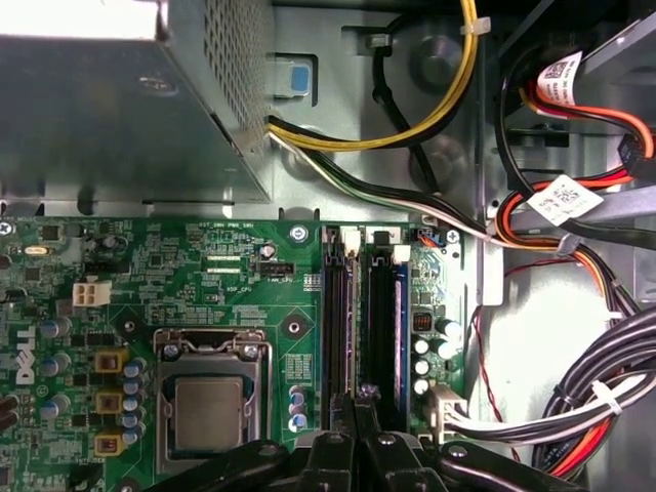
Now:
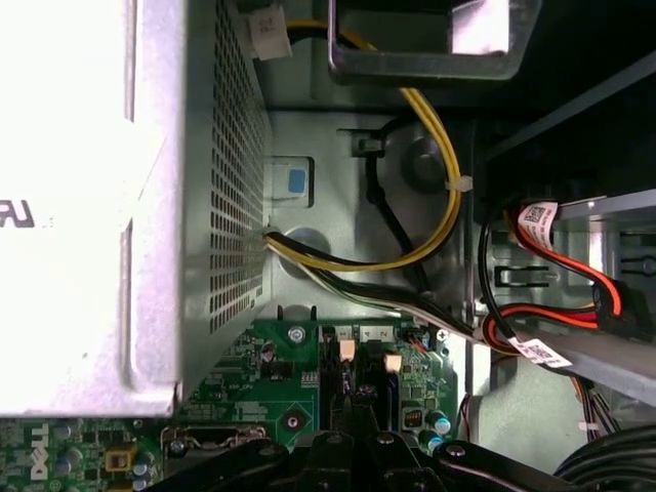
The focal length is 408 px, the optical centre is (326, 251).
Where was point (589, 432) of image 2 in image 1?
[612, 320]
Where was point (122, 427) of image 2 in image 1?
[113, 331]
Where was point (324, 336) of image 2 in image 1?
[328, 234]
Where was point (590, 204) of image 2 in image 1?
[620, 40]
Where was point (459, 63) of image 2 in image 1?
out of view
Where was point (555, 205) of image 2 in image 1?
[578, 55]
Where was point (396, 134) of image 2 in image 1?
[403, 34]
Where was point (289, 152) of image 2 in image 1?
[292, 49]
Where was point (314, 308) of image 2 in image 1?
[317, 210]
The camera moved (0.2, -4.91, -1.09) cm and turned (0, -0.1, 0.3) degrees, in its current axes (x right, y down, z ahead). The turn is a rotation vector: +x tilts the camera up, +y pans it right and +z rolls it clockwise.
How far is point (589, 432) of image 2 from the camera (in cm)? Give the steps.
In image 1: (612, 320)
Lens distortion: small
Corrected for the turn = (612, 320) rotated by (0, 0.1, -0.3) degrees = (613, 319)
Disparity in y = 319 - 432 = -113 px
Pixels from centre = 319 - 251 = 68 px
Depth = (focal length * move down - pixels from centre * move ahead) / disparity = (408 * (-4.91) - 68 * (-1.09)) / (-113) = (-2003.28 - (-74.12)) / (-113) = -1929.16 / (-113) = 17.1 cm
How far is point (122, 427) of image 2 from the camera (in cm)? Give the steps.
In image 1: (113, 331)
Lens distortion: small
Corrected for the turn = (113, 331) rotated by (0, 0.1, -0.3) degrees = (114, 332)
Disparity in y = 332 - 427 = -95 px
Pixels from centre = 332 - 251 = 81 px
Depth = (focal length * move down - pixels from centre * move ahead) / disparity = (408 * (-4.91) - 81 * (-1.09)) / (-95) = (-2003.28 - (-88.29)) / (-95) = -1914.99 / (-95) = 20.2 cm
